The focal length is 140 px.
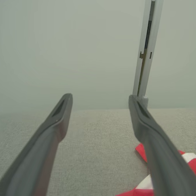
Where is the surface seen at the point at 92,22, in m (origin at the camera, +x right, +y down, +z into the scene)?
(-0.023, -0.359, 0.647)

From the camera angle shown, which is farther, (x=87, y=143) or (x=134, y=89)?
(x=134, y=89)

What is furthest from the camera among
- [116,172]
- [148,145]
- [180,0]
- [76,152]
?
[180,0]

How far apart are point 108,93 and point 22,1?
23.87 inches

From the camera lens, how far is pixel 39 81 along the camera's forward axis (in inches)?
29.64

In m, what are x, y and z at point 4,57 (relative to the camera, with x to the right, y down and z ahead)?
(-0.464, -0.203, 0.677)

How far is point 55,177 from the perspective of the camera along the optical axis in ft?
0.812

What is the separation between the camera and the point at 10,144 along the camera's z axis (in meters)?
0.313

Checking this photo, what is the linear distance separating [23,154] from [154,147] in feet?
0.201

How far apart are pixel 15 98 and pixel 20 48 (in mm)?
283

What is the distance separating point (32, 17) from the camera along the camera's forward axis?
613 millimetres

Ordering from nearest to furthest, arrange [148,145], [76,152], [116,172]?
[148,145], [116,172], [76,152]

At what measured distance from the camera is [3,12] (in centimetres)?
59.0

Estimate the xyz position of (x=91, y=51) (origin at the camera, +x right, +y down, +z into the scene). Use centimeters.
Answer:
(-3.2, -23.6, 71.0)

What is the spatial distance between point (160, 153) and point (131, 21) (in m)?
0.728

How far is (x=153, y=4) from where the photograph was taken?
2.119ft

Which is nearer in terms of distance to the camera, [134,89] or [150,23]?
[150,23]

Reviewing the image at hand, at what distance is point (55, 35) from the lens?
2.165 feet

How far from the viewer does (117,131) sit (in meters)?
0.357

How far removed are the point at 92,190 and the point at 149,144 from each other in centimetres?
20.3

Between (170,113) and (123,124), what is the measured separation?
0.177 m

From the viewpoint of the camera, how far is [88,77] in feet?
2.526

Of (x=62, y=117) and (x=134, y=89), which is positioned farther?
(x=134, y=89)
